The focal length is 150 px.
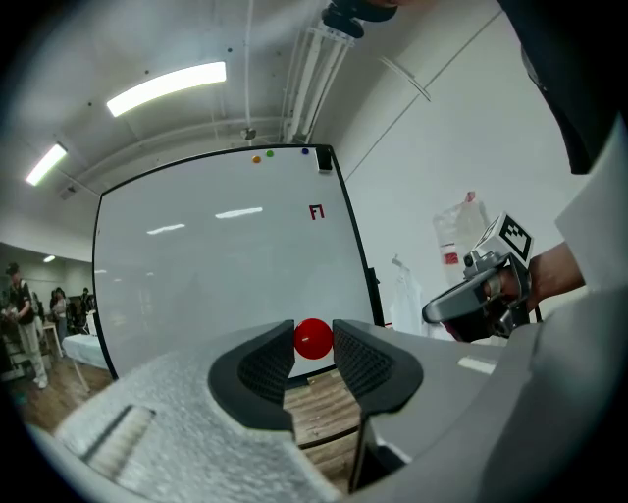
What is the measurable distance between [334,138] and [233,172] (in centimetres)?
197.4

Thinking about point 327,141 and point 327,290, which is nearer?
point 327,290

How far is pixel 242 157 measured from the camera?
505 mm

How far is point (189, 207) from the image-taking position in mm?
428

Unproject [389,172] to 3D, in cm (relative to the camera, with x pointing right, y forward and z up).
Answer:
(66.2, 114.1, 68.1)

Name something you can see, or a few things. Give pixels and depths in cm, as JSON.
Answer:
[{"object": "red ball", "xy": [314, 339], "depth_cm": 9.9}]

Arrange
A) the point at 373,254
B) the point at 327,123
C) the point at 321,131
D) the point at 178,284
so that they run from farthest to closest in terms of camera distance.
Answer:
the point at 321,131
the point at 327,123
the point at 373,254
the point at 178,284

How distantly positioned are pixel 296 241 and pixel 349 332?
16.86 inches

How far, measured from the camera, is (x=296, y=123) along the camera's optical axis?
1.423 meters

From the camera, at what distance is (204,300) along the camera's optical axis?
0.396 meters

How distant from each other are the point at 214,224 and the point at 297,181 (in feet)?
1.117

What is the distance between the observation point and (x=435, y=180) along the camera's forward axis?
0.773 metres

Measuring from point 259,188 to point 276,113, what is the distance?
7.083ft

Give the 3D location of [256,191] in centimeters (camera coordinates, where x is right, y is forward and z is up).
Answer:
(-20.7, 49.5, 21.1)

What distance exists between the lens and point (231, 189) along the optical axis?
1.557 feet

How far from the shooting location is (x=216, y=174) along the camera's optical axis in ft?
1.542

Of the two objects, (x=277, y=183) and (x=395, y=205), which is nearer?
(x=277, y=183)

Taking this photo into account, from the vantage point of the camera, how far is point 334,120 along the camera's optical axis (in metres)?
1.708
